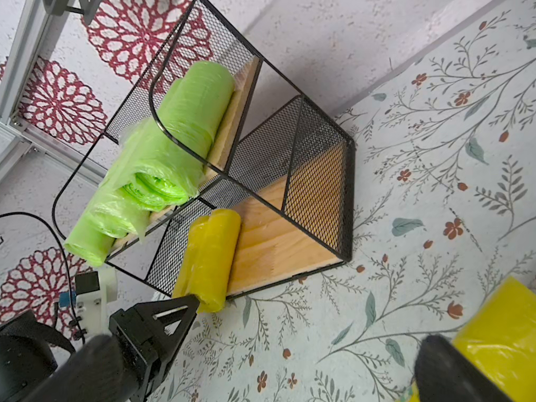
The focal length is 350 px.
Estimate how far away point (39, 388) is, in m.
0.07
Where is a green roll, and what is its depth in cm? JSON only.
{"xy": [86, 242], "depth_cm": 43.6}
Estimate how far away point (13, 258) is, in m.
0.67
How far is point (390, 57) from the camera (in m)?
0.51
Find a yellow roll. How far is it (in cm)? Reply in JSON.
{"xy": [522, 343], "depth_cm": 17.7}
